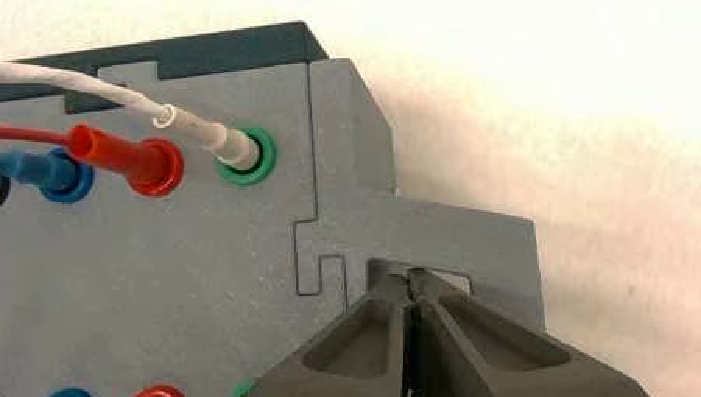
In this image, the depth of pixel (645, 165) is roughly 21.8 cm.
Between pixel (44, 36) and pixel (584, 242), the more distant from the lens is pixel (44, 36).
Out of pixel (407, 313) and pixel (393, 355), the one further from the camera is pixel (407, 313).
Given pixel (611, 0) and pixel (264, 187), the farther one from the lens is pixel (611, 0).
